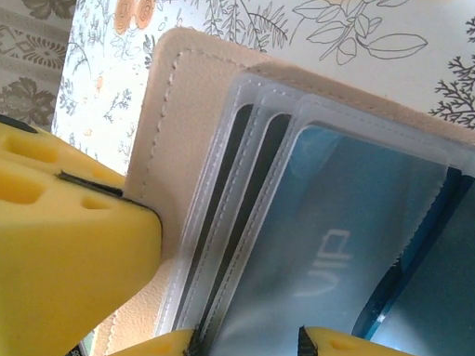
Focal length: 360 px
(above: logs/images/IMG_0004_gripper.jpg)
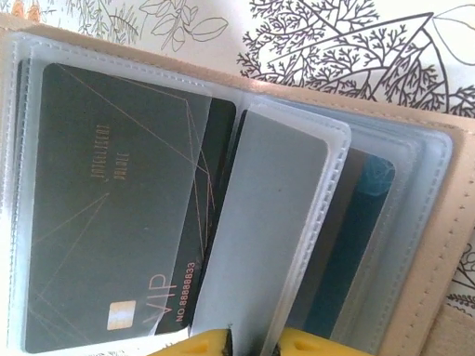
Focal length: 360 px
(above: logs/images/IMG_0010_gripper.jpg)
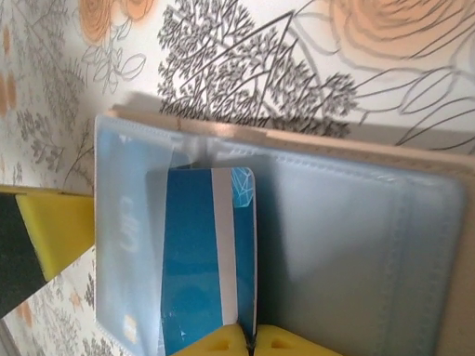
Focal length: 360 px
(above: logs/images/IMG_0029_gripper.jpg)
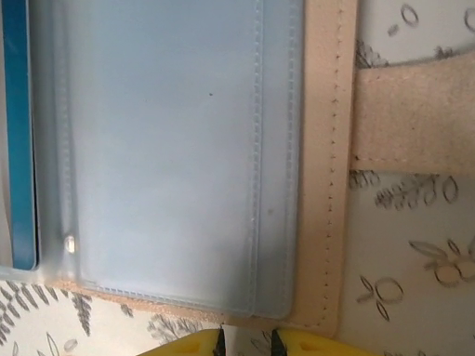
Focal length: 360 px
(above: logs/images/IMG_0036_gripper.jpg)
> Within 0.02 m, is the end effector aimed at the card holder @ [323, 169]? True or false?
false
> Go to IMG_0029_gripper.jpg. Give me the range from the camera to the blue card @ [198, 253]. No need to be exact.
Looks like 0.10 m.
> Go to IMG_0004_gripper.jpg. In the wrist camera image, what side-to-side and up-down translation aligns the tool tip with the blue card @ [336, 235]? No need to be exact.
Go 0.02 m to the right and 0.03 m up.
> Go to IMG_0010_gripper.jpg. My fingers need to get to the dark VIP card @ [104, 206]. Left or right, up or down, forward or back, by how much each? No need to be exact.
The move is 0.04 m to the left, 0.03 m up and 0.02 m forward.
